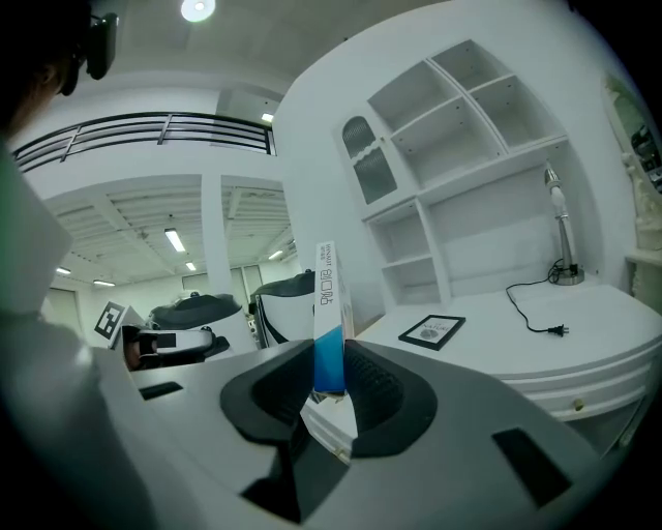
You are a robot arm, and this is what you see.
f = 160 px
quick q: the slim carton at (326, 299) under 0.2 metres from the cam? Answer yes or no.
yes
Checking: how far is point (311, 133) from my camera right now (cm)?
128 centimetres
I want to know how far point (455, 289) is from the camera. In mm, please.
671 millimetres
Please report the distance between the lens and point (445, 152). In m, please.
0.58 metres
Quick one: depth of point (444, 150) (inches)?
23 inches
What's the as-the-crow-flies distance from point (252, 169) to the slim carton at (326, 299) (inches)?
84 inches
